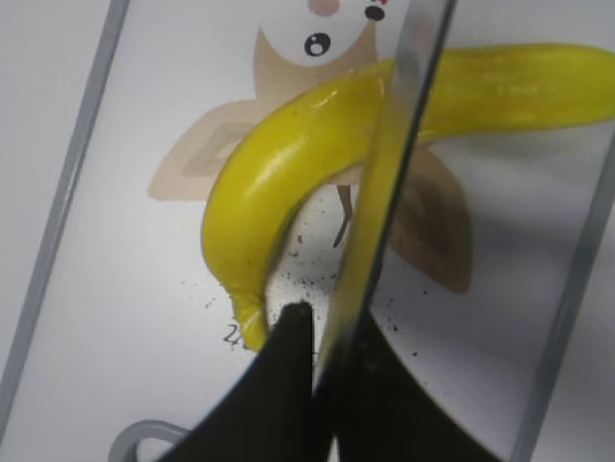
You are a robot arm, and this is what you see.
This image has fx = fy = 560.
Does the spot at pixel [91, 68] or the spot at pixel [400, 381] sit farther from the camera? the spot at pixel [91, 68]
